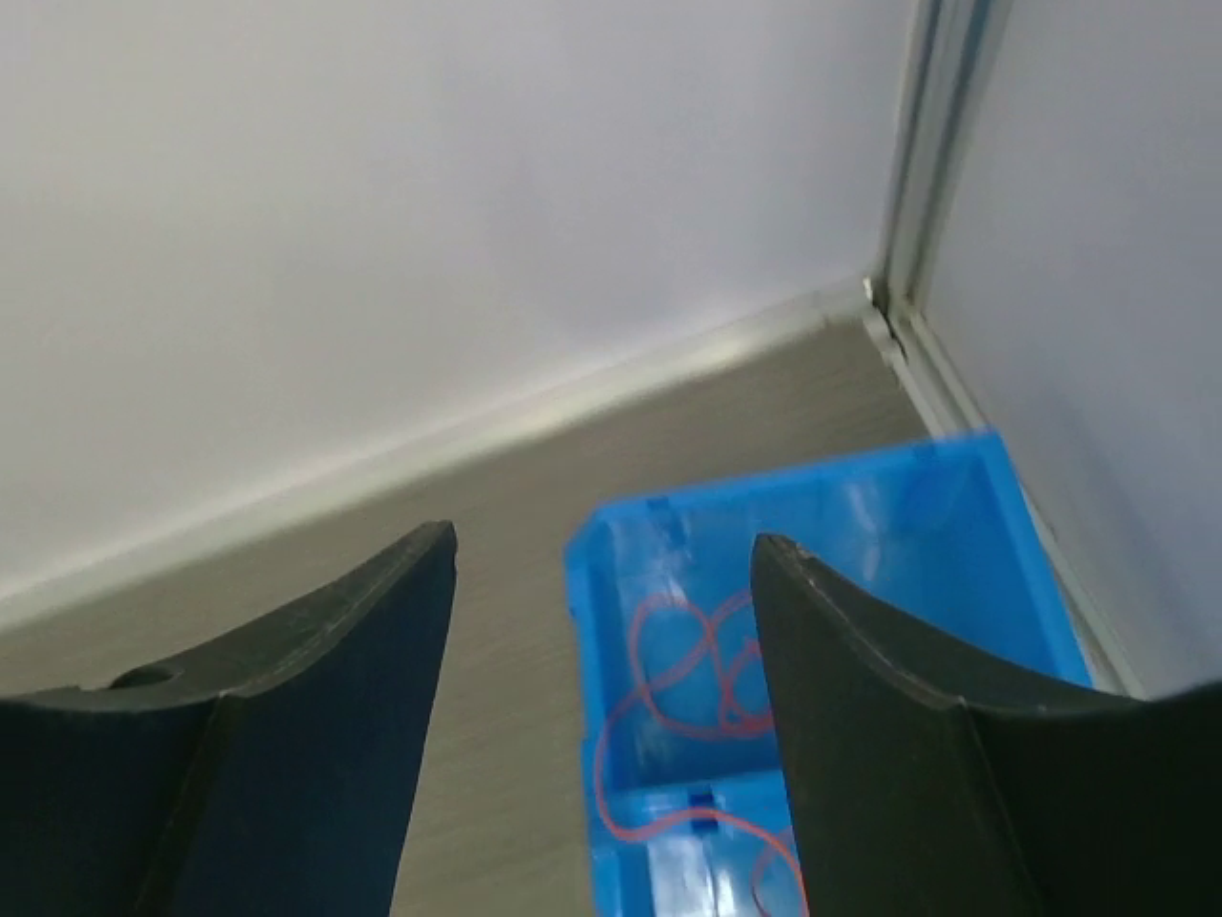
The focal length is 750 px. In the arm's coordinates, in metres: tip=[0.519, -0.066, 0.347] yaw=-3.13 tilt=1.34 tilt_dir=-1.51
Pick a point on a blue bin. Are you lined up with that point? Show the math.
Blue bin: pixel (923, 524)
Where the gripper would land if lowered vertically: (725, 730)
Offset right in the image ≈ 0.126 m
Offset up in the image ≈ 0.111 m
Image right, in the arm's axes = (cos(yaw), sin(yaw)) = (cos(-3.13), sin(-3.13)) = (-1.000, -0.012)
Image up, in the arm's axes = (-sin(yaw), cos(yaw)) = (0.012, -1.000)
Move = offset right × image right + offset up × image up = 0.126 × (-1.000, -0.012) + 0.111 × (0.012, -1.000) = (-0.125, -0.113) m
Target = tip + move = (0.519, -0.066) + (-0.125, -0.113) = (0.394, -0.179) m
Distance to move = √((-0.125)² + (-0.113)²) = 0.169 m
Lined up (within 0.02 m)? 0.169 ≥ 0.02, so no
